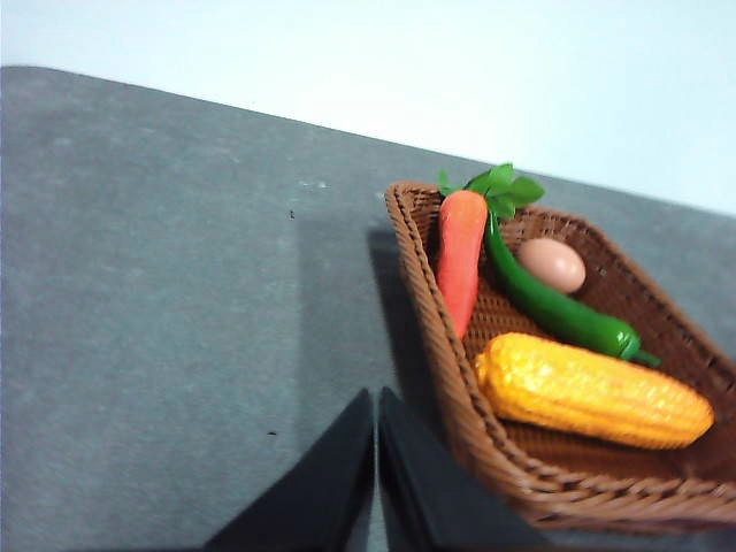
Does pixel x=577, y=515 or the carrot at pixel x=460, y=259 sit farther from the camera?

the carrot at pixel x=460, y=259

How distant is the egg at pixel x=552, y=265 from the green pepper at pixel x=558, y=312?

5.8 cm

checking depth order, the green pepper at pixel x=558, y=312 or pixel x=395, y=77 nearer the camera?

the green pepper at pixel x=558, y=312

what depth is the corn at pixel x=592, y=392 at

27.8 cm

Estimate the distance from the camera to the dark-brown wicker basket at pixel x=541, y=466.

20.2 cm

